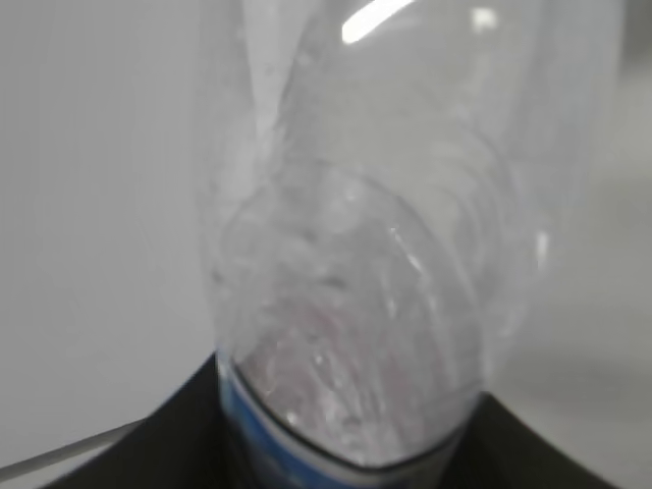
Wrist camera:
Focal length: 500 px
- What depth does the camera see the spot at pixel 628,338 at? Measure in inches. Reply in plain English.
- The depth of the spot at pixel 628,338 is 8.0 inches.
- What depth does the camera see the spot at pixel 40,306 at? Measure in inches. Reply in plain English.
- The depth of the spot at pixel 40,306 is 11.5 inches.
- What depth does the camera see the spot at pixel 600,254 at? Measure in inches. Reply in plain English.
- The depth of the spot at pixel 600,254 is 8.2 inches.
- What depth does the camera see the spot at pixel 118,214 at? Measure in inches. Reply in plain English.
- The depth of the spot at pixel 118,214 is 12.6 inches.
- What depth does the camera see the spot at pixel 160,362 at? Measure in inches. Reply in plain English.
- The depth of the spot at pixel 160,362 is 12.8 inches.
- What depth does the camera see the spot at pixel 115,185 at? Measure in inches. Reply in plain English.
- The depth of the spot at pixel 115,185 is 12.6 inches.
